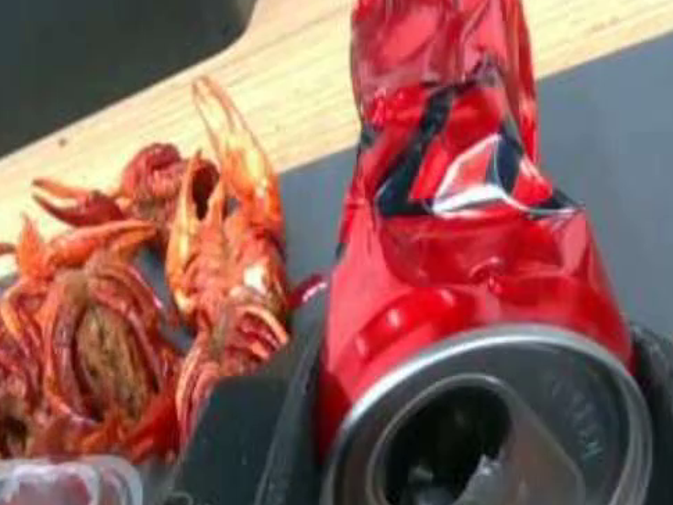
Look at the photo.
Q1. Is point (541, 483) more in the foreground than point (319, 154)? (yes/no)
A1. Yes

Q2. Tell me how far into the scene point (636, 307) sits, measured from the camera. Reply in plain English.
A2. I'd estimate 15 centimetres.

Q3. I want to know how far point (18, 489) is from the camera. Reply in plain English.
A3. About 16 centimetres from the camera.

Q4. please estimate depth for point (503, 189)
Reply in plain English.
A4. About 12 centimetres.

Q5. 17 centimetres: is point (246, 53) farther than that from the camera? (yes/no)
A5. Yes

